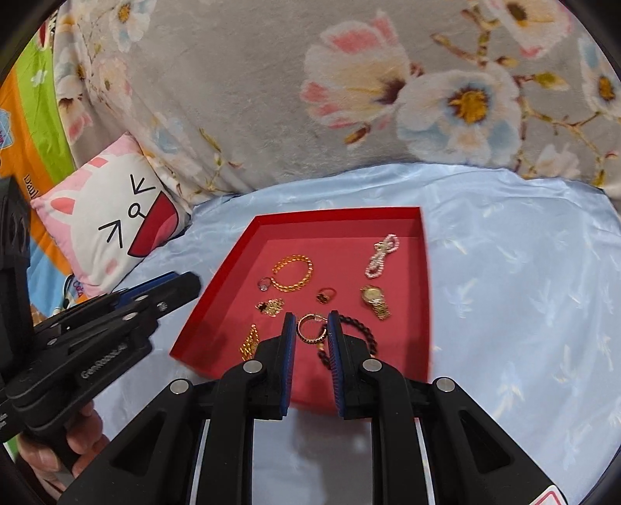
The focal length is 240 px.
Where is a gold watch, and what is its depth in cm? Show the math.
Pixel: (372, 293)
Edge pixels: (367, 285), (384, 319)
Apparent size = √((384 - 367)² + (319 - 285)²) = 38 px
Actual size ≈ 4.0 cm
Depth = focal length × actual size / apparent size = 240 × 4.0 / 38 = 25.3 cm
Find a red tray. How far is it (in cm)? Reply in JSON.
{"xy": [339, 239], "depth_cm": 33.8}
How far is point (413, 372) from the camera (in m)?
0.185
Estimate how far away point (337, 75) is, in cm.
27.3
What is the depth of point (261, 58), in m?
0.264
